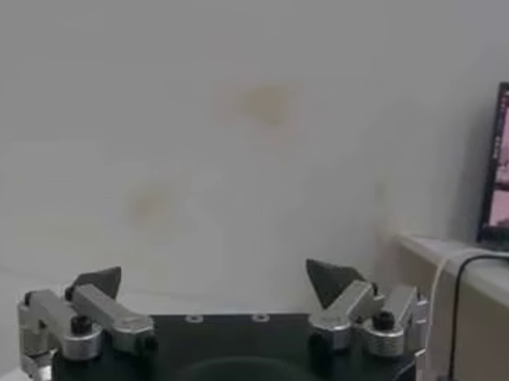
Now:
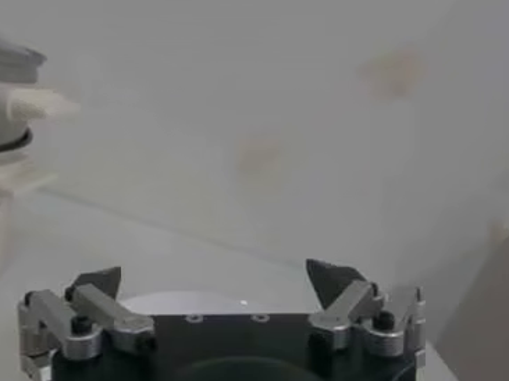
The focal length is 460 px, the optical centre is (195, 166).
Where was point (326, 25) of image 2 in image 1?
[195, 68]
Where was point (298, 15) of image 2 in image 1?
[168, 62]
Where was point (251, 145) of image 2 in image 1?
[141, 188]
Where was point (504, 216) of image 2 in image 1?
[382, 222]
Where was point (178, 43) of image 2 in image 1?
[57, 99]
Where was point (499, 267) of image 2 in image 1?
[387, 269]
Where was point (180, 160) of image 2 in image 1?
[74, 212]
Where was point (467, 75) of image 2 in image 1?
[330, 100]
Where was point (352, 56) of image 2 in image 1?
[224, 93]
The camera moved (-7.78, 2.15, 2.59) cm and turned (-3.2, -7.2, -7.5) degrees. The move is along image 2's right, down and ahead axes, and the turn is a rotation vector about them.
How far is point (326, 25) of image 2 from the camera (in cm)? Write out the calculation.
In image 1: (195, 68)
Lens distortion: small
Corrected for the turn = (195, 68) rotated by (3.2, 7.2, 7.5) degrees = (268, 44)
Parallax in x = 268 - 326 = -58 px
Pixels from centre = 268 - 195 = 73 px
Depth = (focal length · move right - pixels from centre · move ahead) / parallax = (460 · (-7.78) - 73 · 2.59) / (-58) = (-3578.8 - 189.07) / (-58) = -3767.87 / (-58) = 65.0 cm
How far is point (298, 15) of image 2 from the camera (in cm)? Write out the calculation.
In image 1: (168, 62)
Lens distortion: small
Corrected for the turn = (168, 62) rotated by (3.2, 7.2, 7.5) degrees = (242, 35)
Parallax in x = 242 - 298 = -56 px
Pixels from centre = 242 - 195 = 47 px
Depth = (focal length · move right - pixels from centre · move ahead) / parallax = (460 · (-7.78) - 47 · 2.59) / (-56) = (-3578.8 - 121.73) / (-56) = -3700.53 / (-56) = 66.1 cm
